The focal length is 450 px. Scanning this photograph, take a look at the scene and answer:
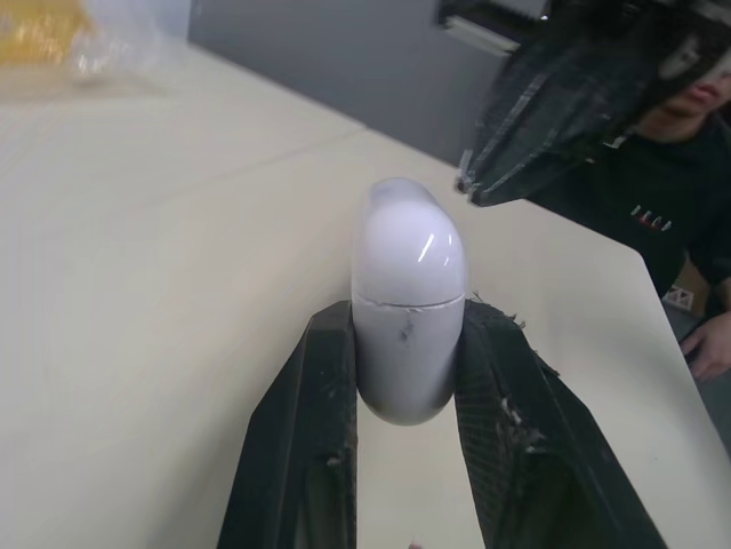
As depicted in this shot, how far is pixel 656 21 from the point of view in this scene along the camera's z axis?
10.8 centimetres

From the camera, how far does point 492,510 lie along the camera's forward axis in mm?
67

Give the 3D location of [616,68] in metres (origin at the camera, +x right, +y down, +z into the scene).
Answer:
(0.058, -0.048, 0.103)

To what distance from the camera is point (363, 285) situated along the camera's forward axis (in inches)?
2.97

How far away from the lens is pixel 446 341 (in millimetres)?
75

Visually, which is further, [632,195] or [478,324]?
[632,195]

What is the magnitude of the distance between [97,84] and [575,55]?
1.441 ft

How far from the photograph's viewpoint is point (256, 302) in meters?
0.242

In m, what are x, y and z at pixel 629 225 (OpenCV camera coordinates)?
(0.504, -0.093, 0.854)

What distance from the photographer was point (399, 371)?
0.076 meters

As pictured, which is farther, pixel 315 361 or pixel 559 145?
pixel 559 145

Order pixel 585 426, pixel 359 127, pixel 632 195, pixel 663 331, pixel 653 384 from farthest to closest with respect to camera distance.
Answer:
1. pixel 632 195
2. pixel 359 127
3. pixel 663 331
4. pixel 653 384
5. pixel 585 426

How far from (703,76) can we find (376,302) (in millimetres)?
105

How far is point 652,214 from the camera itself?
839 mm

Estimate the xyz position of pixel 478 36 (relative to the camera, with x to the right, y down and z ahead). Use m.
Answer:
(0.035, -0.075, 0.141)

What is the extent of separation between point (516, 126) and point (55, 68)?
44.9 centimetres

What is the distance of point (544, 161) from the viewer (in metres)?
0.093

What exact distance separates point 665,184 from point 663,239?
0.108m

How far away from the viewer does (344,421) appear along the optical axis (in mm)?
62

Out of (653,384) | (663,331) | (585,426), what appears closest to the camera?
(585,426)

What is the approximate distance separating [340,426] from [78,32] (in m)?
0.483

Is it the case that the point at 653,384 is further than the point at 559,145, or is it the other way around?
the point at 653,384

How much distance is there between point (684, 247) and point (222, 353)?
96.7 centimetres
